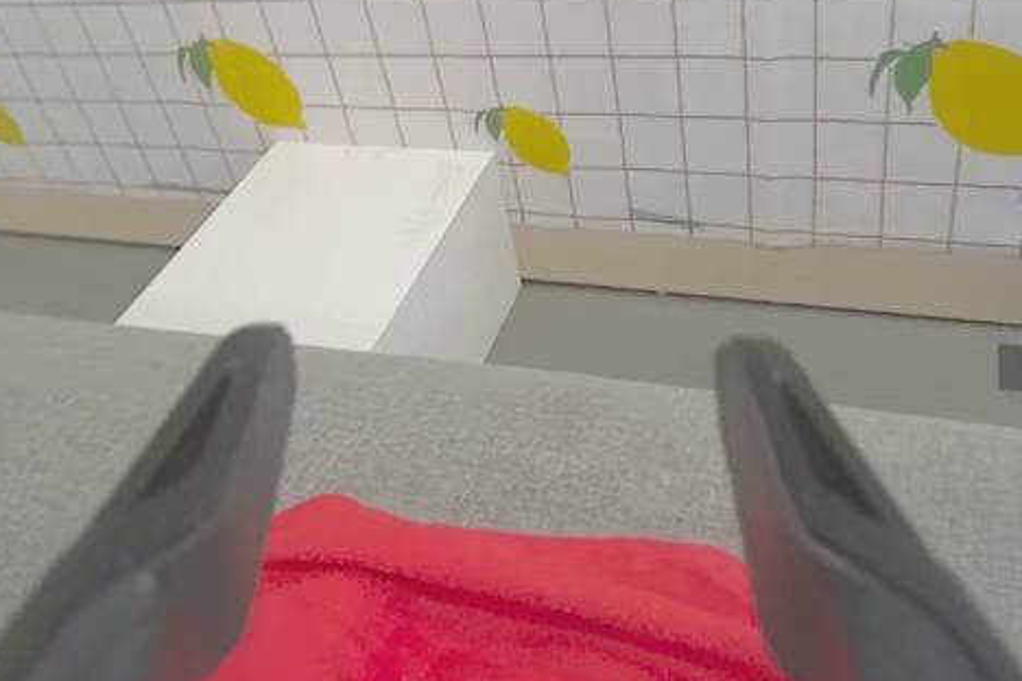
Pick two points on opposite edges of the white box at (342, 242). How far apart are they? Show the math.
True size ≈ 26.5 cm
Edge pixels: (200, 229), (515, 260)
Size in pixels = sqrt((515 - 200)^2 + (260 - 229)^2) = 317 px
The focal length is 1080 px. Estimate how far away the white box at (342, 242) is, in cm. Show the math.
Depth = focal length * true size / size in pixels = 1080 * 26.5 / 317 = 90.3 cm
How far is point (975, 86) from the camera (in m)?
0.72
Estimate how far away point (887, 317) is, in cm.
85.3
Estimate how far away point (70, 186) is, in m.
1.13
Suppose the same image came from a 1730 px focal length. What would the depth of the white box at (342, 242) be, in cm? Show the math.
Depth = focal length * true size / size in pixels = 1730 * 26.5 / 317 = 144.6 cm
